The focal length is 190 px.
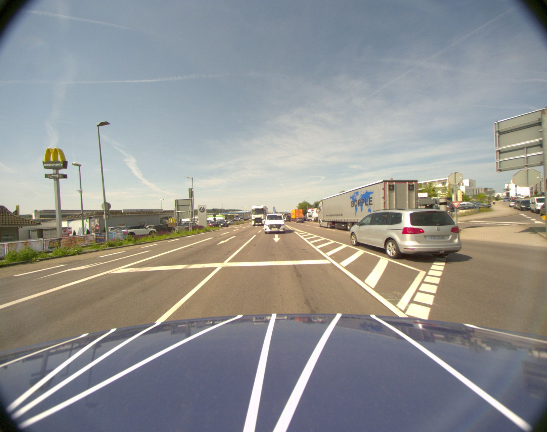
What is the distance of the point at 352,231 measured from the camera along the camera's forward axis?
2086cm

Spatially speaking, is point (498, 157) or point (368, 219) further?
point (368, 219)

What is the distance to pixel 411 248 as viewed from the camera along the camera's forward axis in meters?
5.67

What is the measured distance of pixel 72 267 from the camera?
813 centimetres

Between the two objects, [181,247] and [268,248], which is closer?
[268,248]

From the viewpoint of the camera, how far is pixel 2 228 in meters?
17.1

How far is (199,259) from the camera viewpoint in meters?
8.21

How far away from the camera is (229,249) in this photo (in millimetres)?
10186

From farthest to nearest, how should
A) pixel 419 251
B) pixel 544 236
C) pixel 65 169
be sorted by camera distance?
pixel 65 169 > pixel 544 236 > pixel 419 251

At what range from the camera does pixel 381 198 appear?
44.3 feet

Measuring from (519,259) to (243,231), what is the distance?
2063 centimetres

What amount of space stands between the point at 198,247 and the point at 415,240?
35.5ft

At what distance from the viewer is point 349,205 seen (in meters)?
18.7

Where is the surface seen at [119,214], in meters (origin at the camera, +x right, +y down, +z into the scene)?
(-30.43, -0.68, 37.60)

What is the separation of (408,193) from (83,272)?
1701 cm

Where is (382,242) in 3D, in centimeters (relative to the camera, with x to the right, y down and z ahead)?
(398, 89, 707)

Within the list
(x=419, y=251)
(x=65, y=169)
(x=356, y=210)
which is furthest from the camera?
(x=65, y=169)

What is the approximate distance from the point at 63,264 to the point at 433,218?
582 inches

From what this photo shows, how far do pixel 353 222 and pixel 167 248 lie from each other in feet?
50.6

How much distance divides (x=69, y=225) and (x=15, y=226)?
104 ft

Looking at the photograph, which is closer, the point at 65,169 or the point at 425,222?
the point at 425,222

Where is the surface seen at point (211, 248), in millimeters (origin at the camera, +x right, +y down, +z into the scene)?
(-3610, 1735, 11024)

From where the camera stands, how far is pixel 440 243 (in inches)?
198
